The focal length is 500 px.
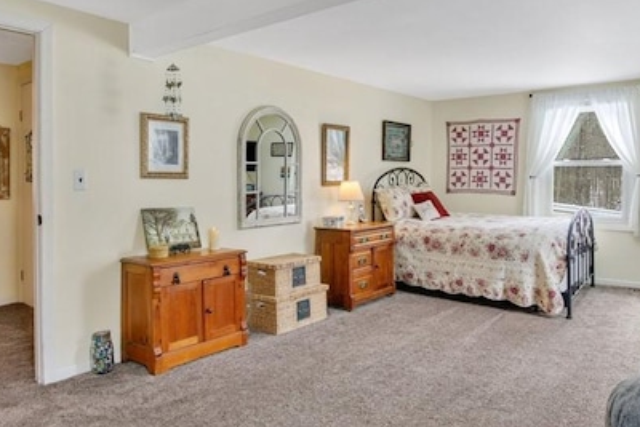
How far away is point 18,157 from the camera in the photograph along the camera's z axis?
512 centimetres

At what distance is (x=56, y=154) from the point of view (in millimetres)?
3190

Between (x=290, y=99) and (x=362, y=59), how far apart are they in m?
0.77

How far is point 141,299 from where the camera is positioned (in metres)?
3.37

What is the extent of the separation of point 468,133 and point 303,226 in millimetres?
2902

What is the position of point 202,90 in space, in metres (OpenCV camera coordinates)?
(-0.91, -0.97, 3.98)

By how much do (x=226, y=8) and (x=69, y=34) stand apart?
1082 millimetres

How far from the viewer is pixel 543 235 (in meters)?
4.43

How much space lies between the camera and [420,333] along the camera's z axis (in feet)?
12.9

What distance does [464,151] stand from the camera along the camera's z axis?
659 centimetres

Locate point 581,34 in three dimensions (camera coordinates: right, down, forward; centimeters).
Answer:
(195, -134, 359)

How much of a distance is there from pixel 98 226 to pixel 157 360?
0.96 meters

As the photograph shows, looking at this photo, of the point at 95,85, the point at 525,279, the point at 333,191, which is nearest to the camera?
the point at 95,85

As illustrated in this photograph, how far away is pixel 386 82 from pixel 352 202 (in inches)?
54.7

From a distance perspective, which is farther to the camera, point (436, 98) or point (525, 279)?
point (436, 98)

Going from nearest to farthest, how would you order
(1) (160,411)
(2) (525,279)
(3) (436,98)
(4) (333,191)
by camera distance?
(1) (160,411) → (2) (525,279) → (4) (333,191) → (3) (436,98)

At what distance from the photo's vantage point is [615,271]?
5.50 metres

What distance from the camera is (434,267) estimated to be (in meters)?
5.08

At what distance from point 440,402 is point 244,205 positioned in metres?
2.30

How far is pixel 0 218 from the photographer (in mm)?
5066

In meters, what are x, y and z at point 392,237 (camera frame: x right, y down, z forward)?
(0.77, 0.24, 5.21)

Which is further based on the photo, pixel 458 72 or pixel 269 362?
pixel 458 72

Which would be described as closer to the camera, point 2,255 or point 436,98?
point 2,255
